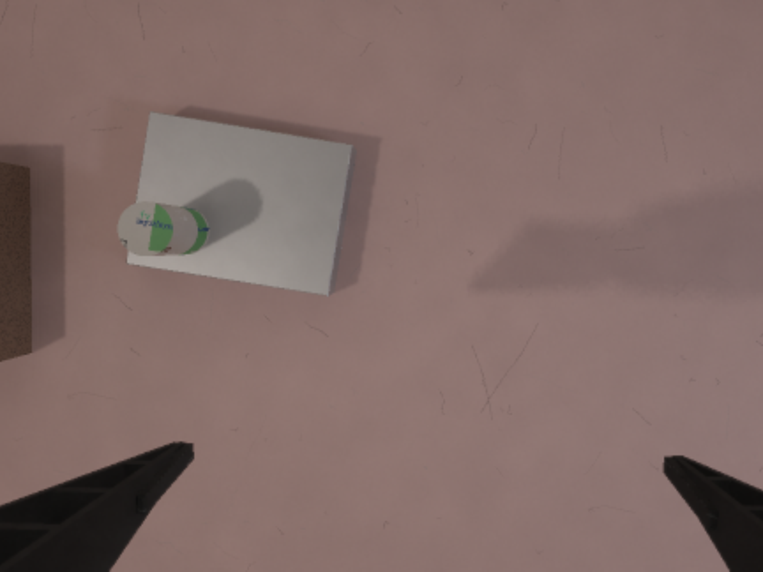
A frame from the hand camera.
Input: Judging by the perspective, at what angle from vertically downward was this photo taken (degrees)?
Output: Approximately 6 degrees.
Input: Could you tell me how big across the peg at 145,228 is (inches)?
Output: Approximately 0.7 in.
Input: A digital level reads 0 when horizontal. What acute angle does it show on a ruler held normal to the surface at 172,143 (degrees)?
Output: Approximately 90 degrees.
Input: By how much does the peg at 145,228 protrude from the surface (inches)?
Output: Approximately 1.3 in.
